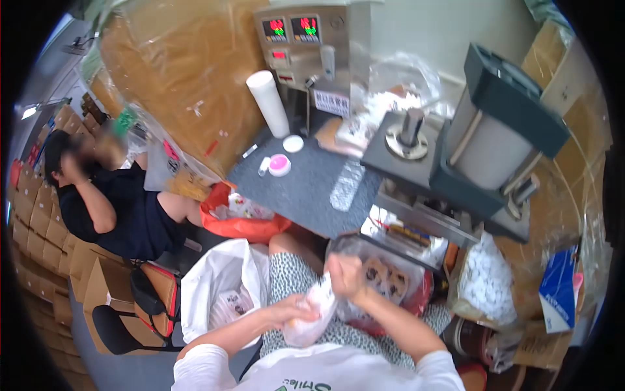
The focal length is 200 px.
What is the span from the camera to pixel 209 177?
1.666 ft

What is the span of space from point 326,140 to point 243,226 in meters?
0.391

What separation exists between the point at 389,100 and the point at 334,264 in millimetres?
486

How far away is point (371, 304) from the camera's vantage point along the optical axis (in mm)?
303

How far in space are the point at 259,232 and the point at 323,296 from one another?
392 mm

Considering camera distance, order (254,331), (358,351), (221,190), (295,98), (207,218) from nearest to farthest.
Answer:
(358,351) → (254,331) → (295,98) → (207,218) → (221,190)

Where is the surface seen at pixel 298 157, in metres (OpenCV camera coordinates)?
(-0.042, -0.108, 0.556)

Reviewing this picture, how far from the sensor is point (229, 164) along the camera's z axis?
0.544 meters

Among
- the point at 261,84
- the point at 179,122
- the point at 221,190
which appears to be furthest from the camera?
the point at 221,190

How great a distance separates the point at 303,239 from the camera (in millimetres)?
732

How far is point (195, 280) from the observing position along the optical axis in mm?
541

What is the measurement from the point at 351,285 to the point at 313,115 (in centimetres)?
49.2

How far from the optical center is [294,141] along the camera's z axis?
22.17 inches

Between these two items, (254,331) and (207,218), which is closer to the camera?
(254,331)

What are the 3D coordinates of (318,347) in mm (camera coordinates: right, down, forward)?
(9, 280, 293)

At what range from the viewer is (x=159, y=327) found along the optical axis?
49.8 cm

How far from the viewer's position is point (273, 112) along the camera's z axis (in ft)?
1.692

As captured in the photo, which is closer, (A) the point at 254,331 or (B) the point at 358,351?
(B) the point at 358,351

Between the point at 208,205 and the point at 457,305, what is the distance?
82.5cm

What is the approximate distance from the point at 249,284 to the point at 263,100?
0.501 meters

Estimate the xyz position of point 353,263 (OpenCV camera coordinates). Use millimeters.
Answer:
(64, 109, 310)

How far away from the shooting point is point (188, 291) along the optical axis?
1.703 feet

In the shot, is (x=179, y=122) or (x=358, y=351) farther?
(x=179, y=122)
